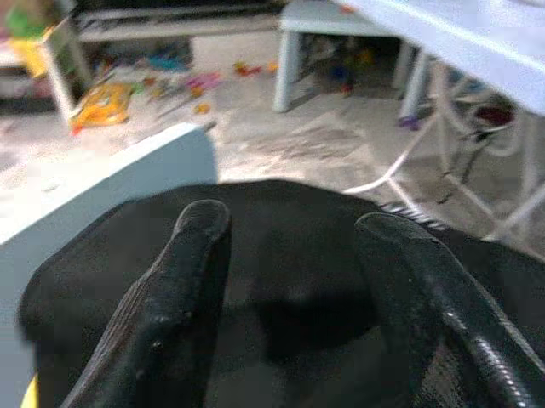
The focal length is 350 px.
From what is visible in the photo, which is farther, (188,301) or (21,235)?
(21,235)

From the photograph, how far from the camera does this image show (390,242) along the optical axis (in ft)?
0.25

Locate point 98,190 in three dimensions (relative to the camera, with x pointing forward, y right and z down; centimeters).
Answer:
(31.3, -16.1, -1.1)

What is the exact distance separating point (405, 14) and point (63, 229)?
1.885ft

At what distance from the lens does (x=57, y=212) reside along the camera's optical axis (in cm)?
28.6

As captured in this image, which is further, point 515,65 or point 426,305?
point 515,65

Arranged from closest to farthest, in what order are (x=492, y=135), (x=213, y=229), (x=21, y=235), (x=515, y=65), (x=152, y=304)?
(x=152, y=304) < (x=213, y=229) < (x=21, y=235) < (x=515, y=65) < (x=492, y=135)

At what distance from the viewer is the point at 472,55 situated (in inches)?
17.41

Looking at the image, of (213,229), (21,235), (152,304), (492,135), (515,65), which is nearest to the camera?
(152,304)

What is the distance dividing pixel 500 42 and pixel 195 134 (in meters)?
0.37

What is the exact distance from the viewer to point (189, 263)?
6.6 centimetres

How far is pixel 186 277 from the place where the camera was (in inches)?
2.47

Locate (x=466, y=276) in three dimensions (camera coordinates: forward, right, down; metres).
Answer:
(0.065, 0.036, 0.014)

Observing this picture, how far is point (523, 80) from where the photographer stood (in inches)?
14.96

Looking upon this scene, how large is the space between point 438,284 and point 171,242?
53 mm

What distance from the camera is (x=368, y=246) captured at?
0.09 m

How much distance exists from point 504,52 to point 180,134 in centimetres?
37.7

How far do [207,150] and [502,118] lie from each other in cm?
73.5

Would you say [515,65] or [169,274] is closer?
[169,274]

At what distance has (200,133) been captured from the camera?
1.343ft

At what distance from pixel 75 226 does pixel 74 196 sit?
1.04 inches

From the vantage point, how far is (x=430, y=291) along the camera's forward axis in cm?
6.3

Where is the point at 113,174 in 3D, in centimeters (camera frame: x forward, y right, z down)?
(32.3, -15.1, -2.6)
